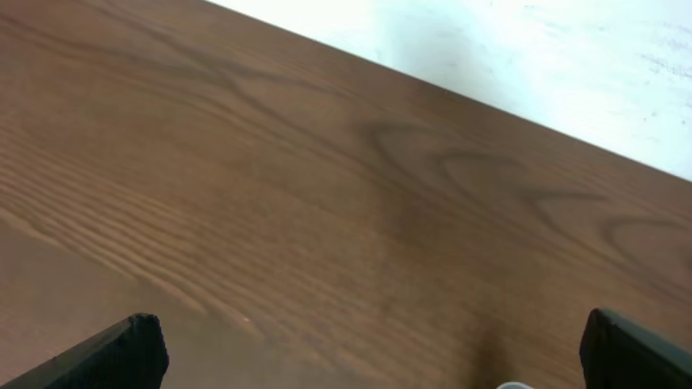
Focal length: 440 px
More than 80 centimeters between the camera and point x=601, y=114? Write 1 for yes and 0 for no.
0

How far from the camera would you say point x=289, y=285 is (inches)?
From the viewpoint of this photo, point x=289, y=285 is 17.5 inches away.

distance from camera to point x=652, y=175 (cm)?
From where the picture was taken, point x=652, y=175 is about 51.3 centimeters away.

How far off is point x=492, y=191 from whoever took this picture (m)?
From the lens, point x=492, y=191 is about 0.496 meters away.

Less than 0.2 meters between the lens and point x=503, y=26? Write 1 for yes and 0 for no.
0

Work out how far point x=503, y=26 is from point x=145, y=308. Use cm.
The distance separating point x=503, y=26 and point x=145, y=308 is roughly 45.0 centimeters.

